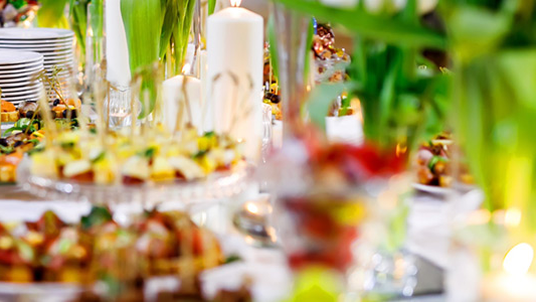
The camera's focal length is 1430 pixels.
i need the depth for the food display at pixel (135, 157)
In meters, please.

Approx. 2.05 m

how long the food display at pixel (135, 157) is? In meters, please.

Approx. 0.30 m

